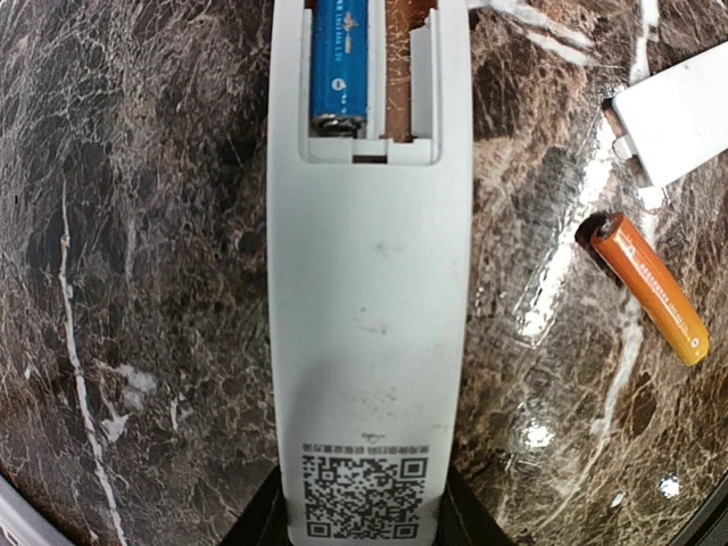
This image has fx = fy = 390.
Is the spot at (73,441) less than 70 mm from the camera?
a. Yes
b. No
Answer: b.
More than 50 mm between the camera and the spot at (59,407)?
a. No
b. Yes
Answer: b.
distance from camera to the spot at (336,256)?
a. 36 mm
b. 20 mm
c. 11 mm
d. 65 mm
Answer: d.
Between the spot at (245,291) and the spot at (73,441), how far is it?
a. 116 mm
b. 65 mm
Answer: a.
What is the distance between the camera and the spot at (69,298)?
a. 172 mm
b. 430 mm
c. 272 mm
d. 109 mm
Answer: d.
